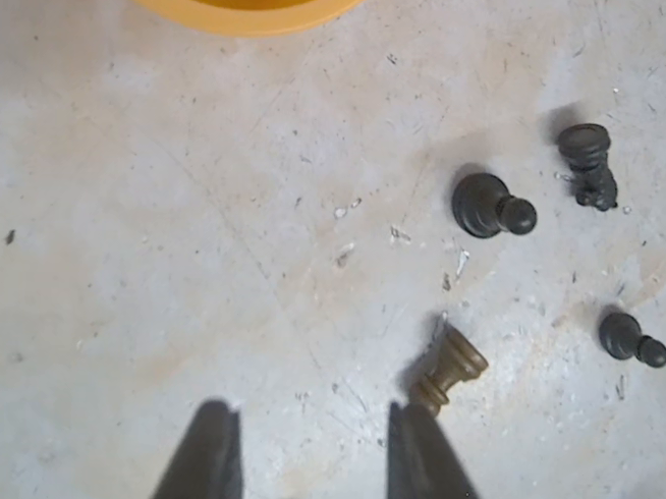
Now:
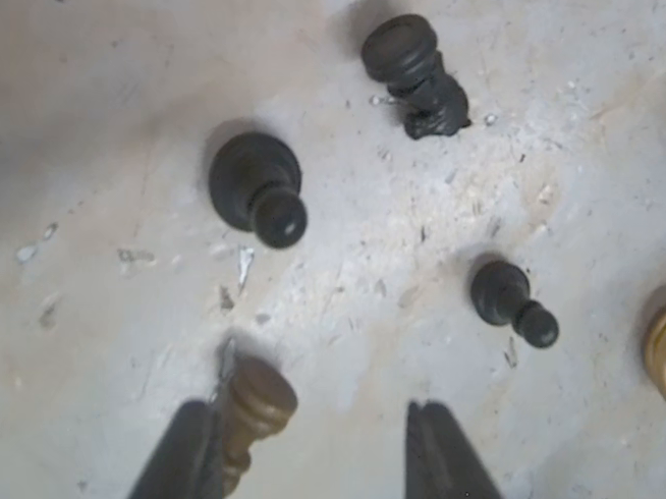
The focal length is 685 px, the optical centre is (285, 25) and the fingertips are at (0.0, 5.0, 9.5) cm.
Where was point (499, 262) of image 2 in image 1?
[621, 313]
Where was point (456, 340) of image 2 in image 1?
[585, 364]
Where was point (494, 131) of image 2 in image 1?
[628, 219]
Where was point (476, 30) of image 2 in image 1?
[625, 147]
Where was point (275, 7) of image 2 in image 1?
[508, 100]
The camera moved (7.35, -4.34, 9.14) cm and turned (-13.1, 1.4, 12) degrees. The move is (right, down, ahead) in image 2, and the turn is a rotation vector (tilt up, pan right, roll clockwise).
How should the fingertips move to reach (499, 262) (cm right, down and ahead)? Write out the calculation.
In image 1: (621, 313)
Lens distortion: small
With the camera's turn undone = (621, 313) rotated by (13.1, -1.4, -12) degrees = (616, 73)
Disparity in y = 73 - 262 = -189 px
Pixels from centre = 73 - 25 = 48 px
Depth = (focal length * move down - pixels from centre * move ahead) / disparity = (685 * (-4.34) - 48 * 9.14) / (-189) = (-2972.9 - 438.72) / (-189) = -3411.62 / (-189) = 18.1 cm
Right of the camera: about 5.6 cm
Down from the camera: about 5.8 cm
From the fingertips = (right, down, depth) - fingertips = (5.6, 5.8, 18.1) - (0.0, 5.0, 9.5) = (5.6, 0.8, 8.6) cm
Between the fingers? no
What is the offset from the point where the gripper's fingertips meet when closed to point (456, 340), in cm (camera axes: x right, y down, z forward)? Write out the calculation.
In image 1: (585, 364)
Lens distortion: small
With the camera's turn undone = (585, 364) rotated by (13.1, -1.4, -12) degrees = (588, 124)
Disparity in y = 124 - 340 = -216 px
Pixels from centre = 124 - 25 = 99 px
Depth = (focal length * move down - pixels from centre * move ahead) / disparity = (685 * (-4.34) - 99 * 9.14) / (-216) = (-2972.9 - 904.86) / (-216) = -3877.76 / (-216) = 18.0 cm
Right of the camera: about 4.5 cm
Down from the camera: about 7.7 cm
From the fingertips = (right, down, depth) - fingertips = (4.5, 7.7, 18.0) - (0.0, 5.0, 9.5) = (4.5, 2.7, 8.5) cm
Between the fingers? no
